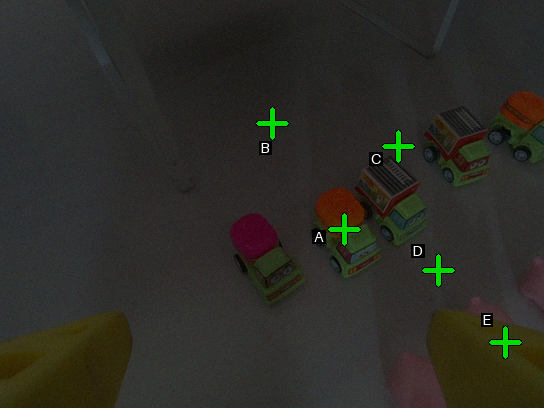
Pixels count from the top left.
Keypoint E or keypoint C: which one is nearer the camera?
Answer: keypoint E
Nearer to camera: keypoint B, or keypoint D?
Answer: keypoint D
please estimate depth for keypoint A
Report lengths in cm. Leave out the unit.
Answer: 20.2
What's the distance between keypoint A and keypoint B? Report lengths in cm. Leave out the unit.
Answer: 13.7
